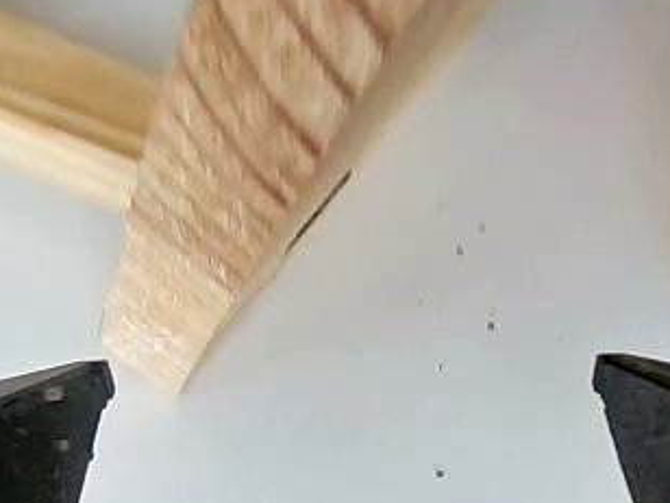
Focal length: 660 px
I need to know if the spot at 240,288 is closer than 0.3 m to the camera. yes
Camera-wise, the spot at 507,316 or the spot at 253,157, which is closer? the spot at 253,157
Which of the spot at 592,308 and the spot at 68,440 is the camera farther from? the spot at 592,308
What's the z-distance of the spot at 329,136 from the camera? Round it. 0.08 m
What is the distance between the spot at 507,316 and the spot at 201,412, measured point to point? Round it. 0.11 m
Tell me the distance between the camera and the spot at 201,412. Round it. 0.16 m
